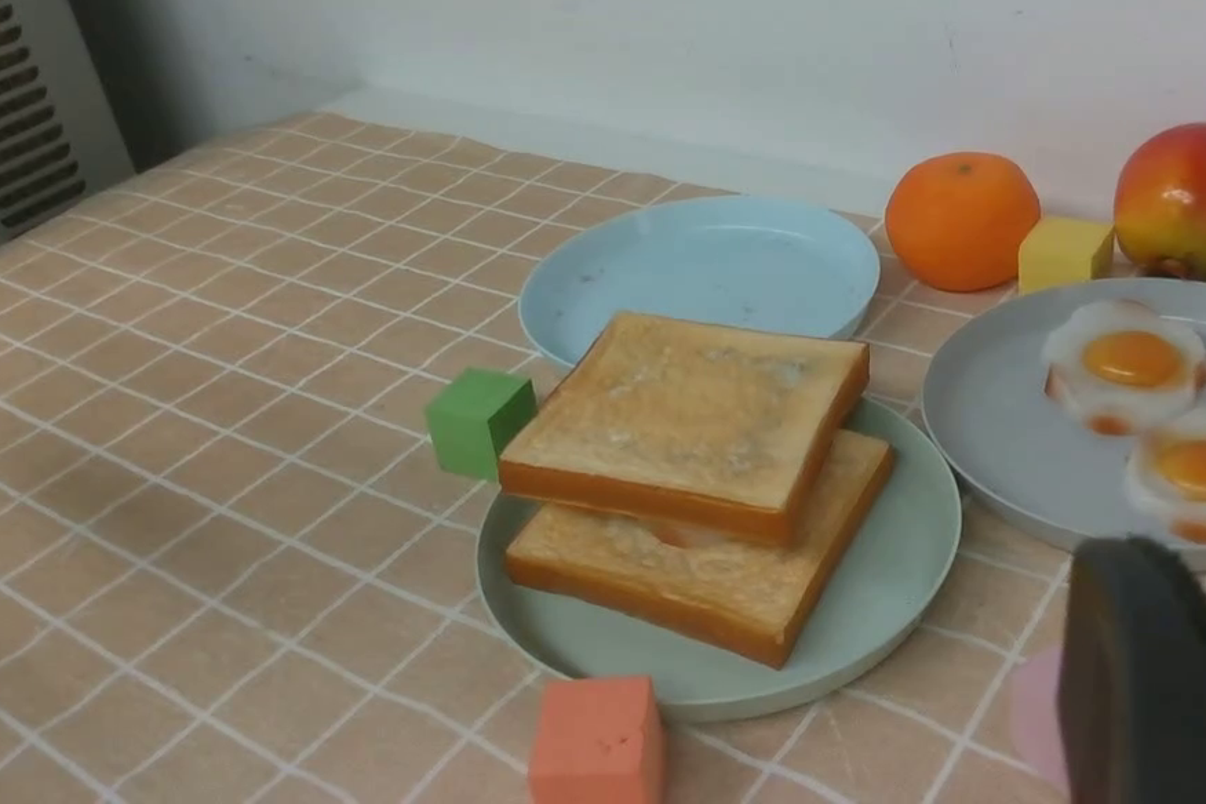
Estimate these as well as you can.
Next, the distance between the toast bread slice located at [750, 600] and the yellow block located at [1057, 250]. From the toast bread slice located at [750, 600] to the yellow block located at [1057, 250] it is 0.253 meters.
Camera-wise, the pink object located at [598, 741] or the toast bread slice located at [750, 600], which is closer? The nearer to the camera, of the pink object located at [598, 741] and the toast bread slice located at [750, 600], is the pink object.
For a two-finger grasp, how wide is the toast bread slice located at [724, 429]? The toast bread slice located at [724, 429] is approximately 0.114 meters in width.
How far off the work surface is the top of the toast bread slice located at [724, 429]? The top of the toast bread slice located at [724, 429] is 0.058 meters above the work surface.
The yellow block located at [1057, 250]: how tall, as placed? In this pose, the height of the yellow block located at [1057, 250] is 0.035 meters.
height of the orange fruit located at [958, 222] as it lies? The orange fruit located at [958, 222] stands 0.060 meters high.
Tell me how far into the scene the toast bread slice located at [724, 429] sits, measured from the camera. Measured from the camera, the toast bread slice located at [724, 429] is 0.475 meters away.
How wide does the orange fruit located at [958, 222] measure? The breadth of the orange fruit located at [958, 222] is about 0.068 meters.
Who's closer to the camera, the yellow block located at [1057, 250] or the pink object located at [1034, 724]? Of the pink object located at [1034, 724] and the yellow block located at [1057, 250], the one nearer the lens is the pink object.
